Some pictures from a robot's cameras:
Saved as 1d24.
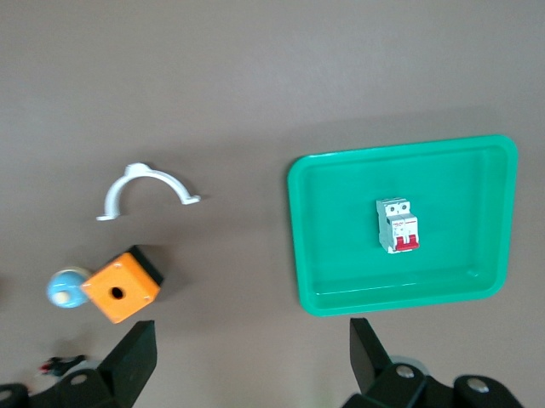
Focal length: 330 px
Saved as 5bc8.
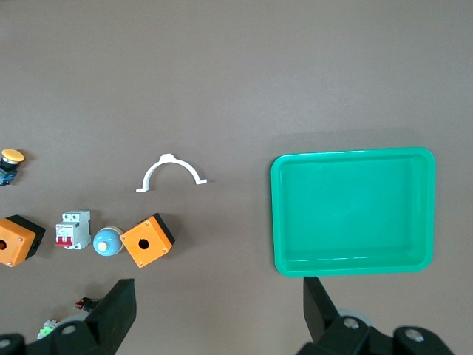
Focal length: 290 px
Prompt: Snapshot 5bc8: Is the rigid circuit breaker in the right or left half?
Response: Left

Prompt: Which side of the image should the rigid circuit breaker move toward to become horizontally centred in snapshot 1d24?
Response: Left

